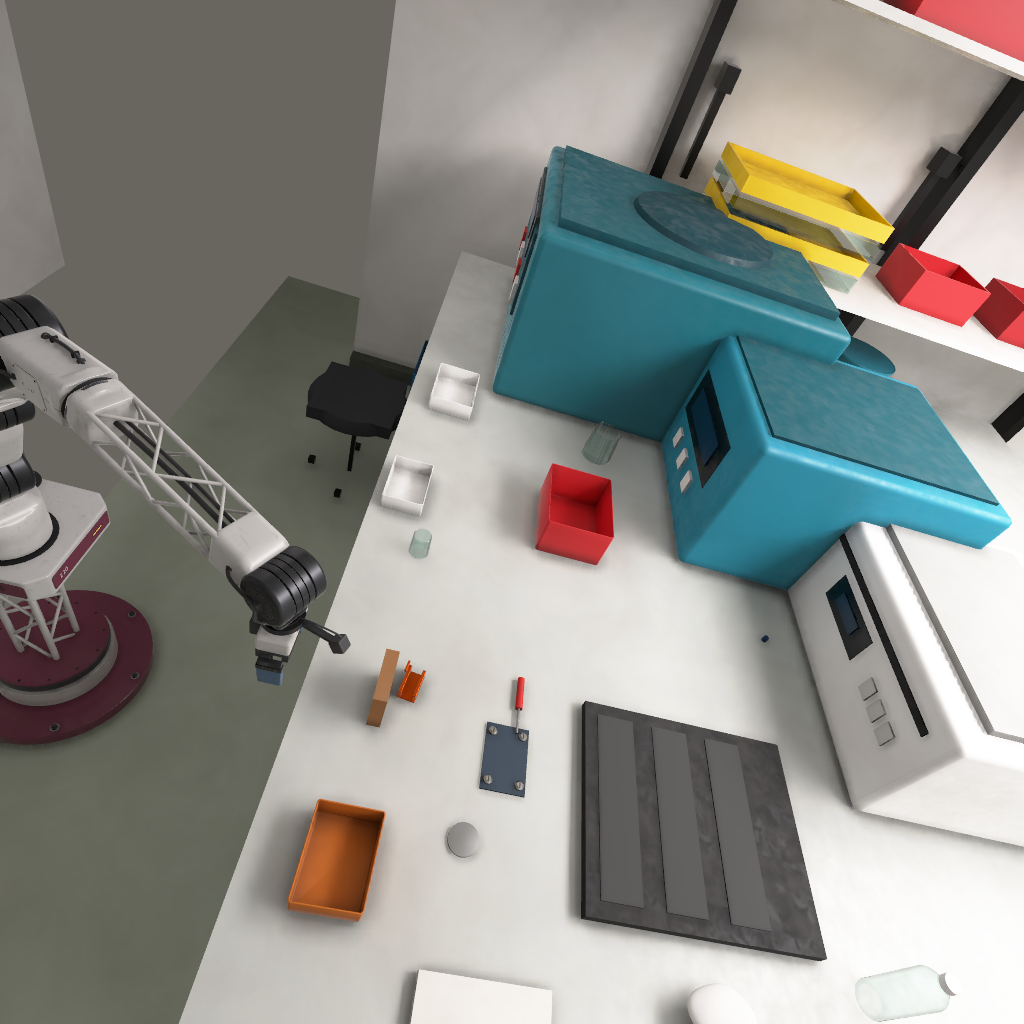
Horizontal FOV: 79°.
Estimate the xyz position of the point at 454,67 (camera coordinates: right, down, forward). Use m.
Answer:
(-0.251, -1.941, 2.686)

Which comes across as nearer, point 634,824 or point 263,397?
point 634,824

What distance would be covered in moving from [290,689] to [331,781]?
114.4cm

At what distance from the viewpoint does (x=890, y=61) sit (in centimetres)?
254.6

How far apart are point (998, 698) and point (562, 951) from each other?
1.112 meters

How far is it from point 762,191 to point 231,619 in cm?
260.9

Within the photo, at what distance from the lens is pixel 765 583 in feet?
6.554

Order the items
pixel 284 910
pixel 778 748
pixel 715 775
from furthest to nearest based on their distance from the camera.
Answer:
1. pixel 778 748
2. pixel 715 775
3. pixel 284 910

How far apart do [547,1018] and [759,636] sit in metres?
1.159

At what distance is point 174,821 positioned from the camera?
1894 millimetres

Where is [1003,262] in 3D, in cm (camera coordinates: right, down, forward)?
(243.8, -123.8, 305.1)

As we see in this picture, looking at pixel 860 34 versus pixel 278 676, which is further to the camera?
pixel 860 34

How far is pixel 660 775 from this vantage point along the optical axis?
1.411 m

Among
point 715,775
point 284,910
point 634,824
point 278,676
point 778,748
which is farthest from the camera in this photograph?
point 778,748

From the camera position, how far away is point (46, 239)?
3404 millimetres

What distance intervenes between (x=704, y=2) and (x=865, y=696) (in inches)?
105.24

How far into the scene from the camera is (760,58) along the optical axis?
2.575m

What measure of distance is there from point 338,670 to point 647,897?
799 millimetres

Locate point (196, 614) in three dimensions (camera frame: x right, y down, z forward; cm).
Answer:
(-121.6, 39.5, 237.0)

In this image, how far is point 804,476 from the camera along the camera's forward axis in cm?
168.0

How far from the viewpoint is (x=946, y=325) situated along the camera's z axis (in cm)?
266.4

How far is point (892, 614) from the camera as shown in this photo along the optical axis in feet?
5.117

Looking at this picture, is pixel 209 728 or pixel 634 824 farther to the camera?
pixel 209 728
